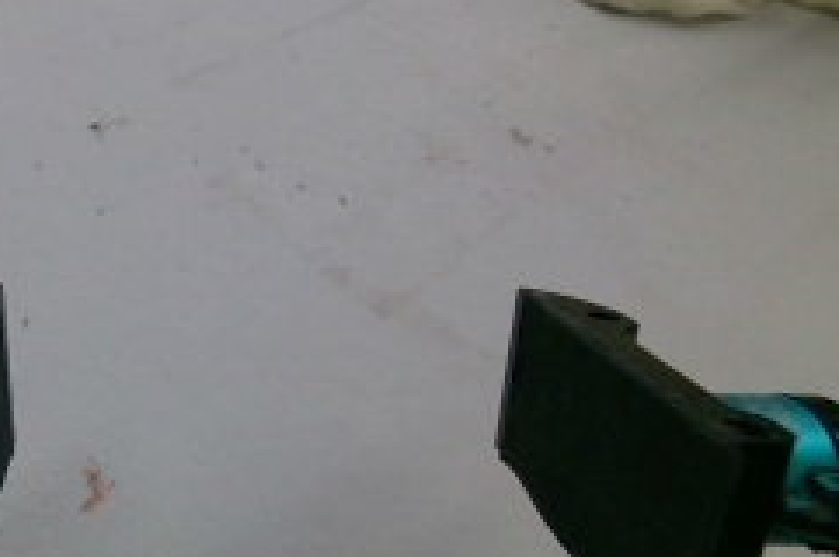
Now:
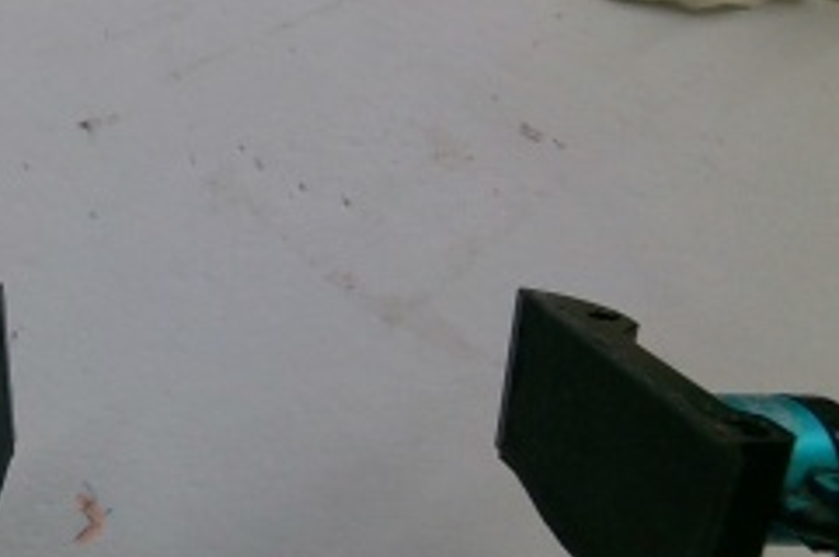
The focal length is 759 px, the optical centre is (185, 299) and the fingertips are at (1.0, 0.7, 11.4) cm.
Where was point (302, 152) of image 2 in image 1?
[301, 154]
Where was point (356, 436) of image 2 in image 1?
[348, 419]
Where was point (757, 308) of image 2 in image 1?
[740, 307]
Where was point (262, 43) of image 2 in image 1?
[265, 51]
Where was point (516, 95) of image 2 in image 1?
[508, 102]
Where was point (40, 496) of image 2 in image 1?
[47, 469]
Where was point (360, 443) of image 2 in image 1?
[351, 426]
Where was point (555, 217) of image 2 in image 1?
[543, 218]
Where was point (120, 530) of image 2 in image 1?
[123, 501]
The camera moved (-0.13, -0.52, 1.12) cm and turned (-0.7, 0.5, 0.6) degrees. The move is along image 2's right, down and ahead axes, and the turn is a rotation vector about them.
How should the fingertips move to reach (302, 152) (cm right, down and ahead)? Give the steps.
In image 1: (301, 154)
Lens distortion: small
With the camera's turn undone = (301, 154) rotated by (0.7, -0.5, -0.6) degrees = (293, 143)
Disparity in x = 293 − 302 = -9 px, too small to triangulate
Depth by eye ≈ 24.4 cm
Right of the camera = (x − centre x) × depth ÷ focal length = (302 − 185) × 24.4 ÷ 759 = 3.8 cm
Down from the camera = (y − centre y) × depth ÷ focal length = (152 − 299) × 24.4 ÷ 759 = -4.7 cm
Offset = (right, down, depth) − fingertips = (3.8, -4.7, 24.4) − (1.0, 0.7, 11.4) = (2.8, -5.4, 13.0) cm
Between the fingers? no
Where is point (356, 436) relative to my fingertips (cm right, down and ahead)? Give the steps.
In image 1: (348, 419)
Lens distortion: small
With the camera's turn undone = (348, 419) rotated by (0.7, -0.5, -0.6) degrees = (342, 408)
Disparity in y = 408 − 436 = -28 px
Pixels from centre = 408 − 299 = 109 px
Depth = (focal length × move down − pixels from centre × move ahead) ÷ disparity = (759 × (-0.52) − 109 × 1.12) ÷ (-28) = (-394.68 − 122.08) ÷ (-28) = -516.76 ÷ (-28) = 18.5 cm
Right of the camera = (x − centre x) × depth ÷ focal length = (356 − 185) × 18.5 ÷ 759 = 4.2 cm
Down from the camera = (y − centre y) × depth ÷ focal length = (436 − 299) × 18.5 ÷ 759 = 3.3 cm
Offset = (right, down, depth) − fingertips = (4.2, 3.3, 18.5) − (1.0, 0.7, 11.4) = (3.2, 2.6, 7.1) cm
Between the fingers? no
